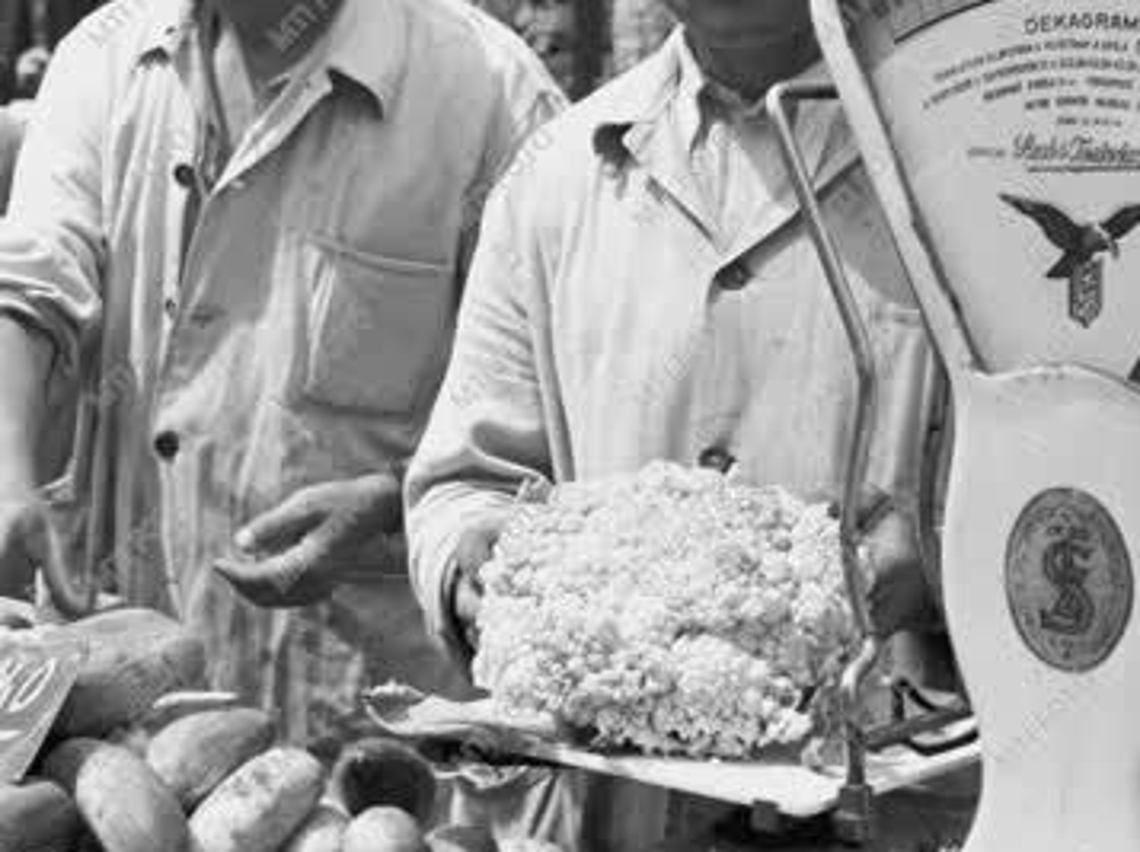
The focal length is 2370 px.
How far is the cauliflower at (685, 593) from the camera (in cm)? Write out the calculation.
Edge pixels: (475, 620), (852, 620)
Actual size ≈ 27.5 cm
Apparent size = 852 - 475 = 377 px
Distance = focal length * actual size / apparent size = 2370 * 27.5 / 377 = 172.9 cm
